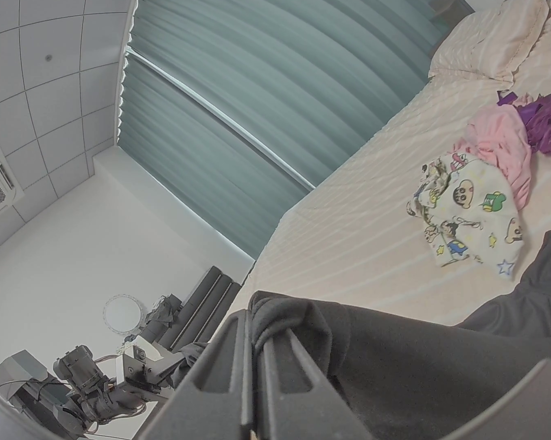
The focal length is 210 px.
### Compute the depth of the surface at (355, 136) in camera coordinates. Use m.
The surface at (355, 136) sits about 1.560 meters away.

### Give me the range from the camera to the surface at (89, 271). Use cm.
It's roughly 203.9 centimeters from the lens.

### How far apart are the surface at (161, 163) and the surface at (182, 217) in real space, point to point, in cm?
approx 81.7 centimeters

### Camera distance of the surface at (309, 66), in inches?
About 51.7 inches from the camera.

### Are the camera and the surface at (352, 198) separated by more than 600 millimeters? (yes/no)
yes

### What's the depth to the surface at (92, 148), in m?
The camera is 2.193 meters from the surface at (92, 148).

